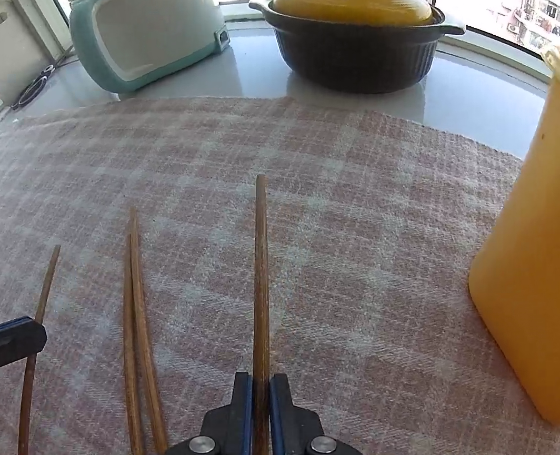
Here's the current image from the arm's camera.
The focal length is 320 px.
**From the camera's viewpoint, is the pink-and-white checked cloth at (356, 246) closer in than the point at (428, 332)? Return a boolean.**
false

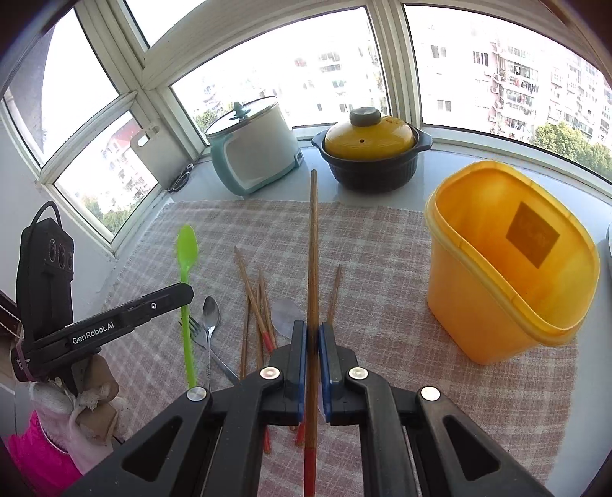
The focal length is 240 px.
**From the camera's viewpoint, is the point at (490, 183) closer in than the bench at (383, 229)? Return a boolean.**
true

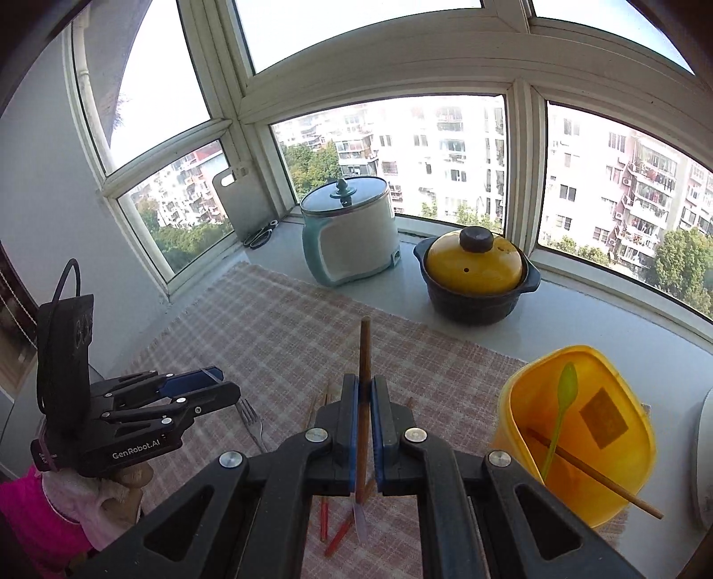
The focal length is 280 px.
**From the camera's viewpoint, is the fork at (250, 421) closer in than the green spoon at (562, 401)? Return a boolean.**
false

